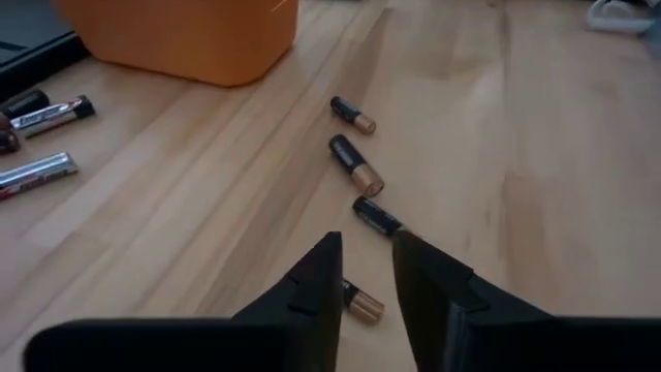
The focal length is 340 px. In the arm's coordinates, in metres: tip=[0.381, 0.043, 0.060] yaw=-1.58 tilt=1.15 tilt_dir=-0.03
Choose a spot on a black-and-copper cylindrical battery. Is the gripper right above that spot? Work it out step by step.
Black-and-copper cylindrical battery: pixel (368, 181)
Where the gripper would land: (349, 326)
Gap right in the image ≈ 0.012 m
Gap up in the image ≈ 0.080 m
Image right, in the arm's axes = (cos(yaw), sin(yaw)) = (cos(-1.58), sin(-1.58)) = (-0.009, -1.000)
Image up, in the arm's axes = (-sin(yaw), cos(yaw)) = (1.000, -0.009)
Move = gap right · image right + gap up · image up = 0.012 · (-0.009, -1.000) + 0.080 · (1.000, -0.009) = (0.080, -0.013) m
New position = tip + move = (0.381, 0.043) + (0.080, -0.013) = (0.461, 0.030) m
Length of the move = √(0.080² + (-0.013)²) = 0.081 m
Lined up (within 0.02 m)? 0.081 ≥ 0.02, so no
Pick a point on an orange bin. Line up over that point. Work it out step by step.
Orange bin: pixel (214, 41)
Where the gripper would land: (349, 326)
Gap right in the image ≈ -0.098 m
Gap up in the image ≈ 0.187 m
Image right, in the arm's axes = (cos(yaw), sin(yaw)) = (cos(-1.58), sin(-1.58)) = (-0.009, -1.000)
Image up, in the arm's axes = (-sin(yaw), cos(yaw)) = (1.000, -0.009)
Move = gap right · image right + gap up · image up = -0.098 · (-0.009, -1.000) + 0.187 · (1.000, -0.009) = (0.188, 0.096) m
New position = tip + move = (0.381, 0.043) + (0.188, 0.096) = (0.569, 0.139) m
Length of the move = √(0.188² + 0.096²) = 0.211 m
Lined up before the move (within 0.02 m)? 0.211 ≥ 0.02, so no
